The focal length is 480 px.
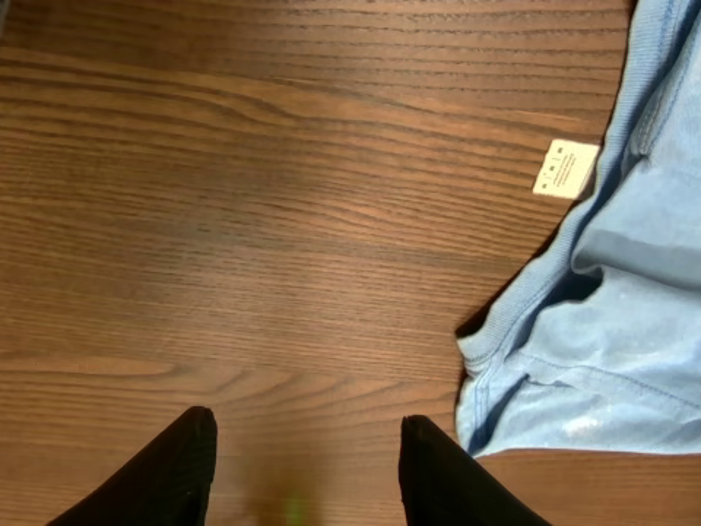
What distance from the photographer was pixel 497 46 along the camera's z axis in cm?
19.9

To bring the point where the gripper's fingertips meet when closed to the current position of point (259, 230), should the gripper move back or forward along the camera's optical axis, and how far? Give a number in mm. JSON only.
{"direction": "forward", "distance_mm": 136}

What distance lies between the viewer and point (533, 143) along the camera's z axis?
22.2cm

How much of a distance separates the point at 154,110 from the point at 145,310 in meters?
0.108

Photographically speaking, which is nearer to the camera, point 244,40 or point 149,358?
point 244,40

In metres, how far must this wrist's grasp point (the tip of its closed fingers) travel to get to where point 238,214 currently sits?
0.150

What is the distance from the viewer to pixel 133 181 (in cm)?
21.2

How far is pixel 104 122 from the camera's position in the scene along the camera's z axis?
0.647 feet

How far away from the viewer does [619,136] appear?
22.4 cm

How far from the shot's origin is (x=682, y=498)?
380 mm

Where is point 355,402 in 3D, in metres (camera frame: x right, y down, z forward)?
(0.002, 0.087, 0.297)

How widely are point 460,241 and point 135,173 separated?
0.161m

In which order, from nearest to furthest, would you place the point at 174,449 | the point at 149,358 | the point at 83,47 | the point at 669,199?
the point at 174,449
the point at 83,47
the point at 669,199
the point at 149,358

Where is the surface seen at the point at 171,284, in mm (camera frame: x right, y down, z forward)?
(-94, 11, 241)

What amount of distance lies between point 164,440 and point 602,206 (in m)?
0.234

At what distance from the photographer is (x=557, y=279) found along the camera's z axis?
0.261 meters

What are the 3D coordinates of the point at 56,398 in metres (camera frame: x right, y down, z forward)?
(-0.180, 0.083, 0.274)

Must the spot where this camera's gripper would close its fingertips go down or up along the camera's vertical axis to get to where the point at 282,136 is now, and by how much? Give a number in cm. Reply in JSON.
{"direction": "up", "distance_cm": 9.0}

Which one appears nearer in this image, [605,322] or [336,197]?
[336,197]

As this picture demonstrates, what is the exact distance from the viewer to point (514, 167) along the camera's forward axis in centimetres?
22.7

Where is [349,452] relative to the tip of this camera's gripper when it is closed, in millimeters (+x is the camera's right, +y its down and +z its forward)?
(8, 94, 226)

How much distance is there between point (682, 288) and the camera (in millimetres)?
272

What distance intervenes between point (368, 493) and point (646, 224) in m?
0.250

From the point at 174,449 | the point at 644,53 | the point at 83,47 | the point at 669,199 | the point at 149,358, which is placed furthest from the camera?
the point at 149,358

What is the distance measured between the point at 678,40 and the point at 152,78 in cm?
21.8

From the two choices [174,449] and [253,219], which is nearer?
[174,449]

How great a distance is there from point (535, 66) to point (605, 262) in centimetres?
11.2
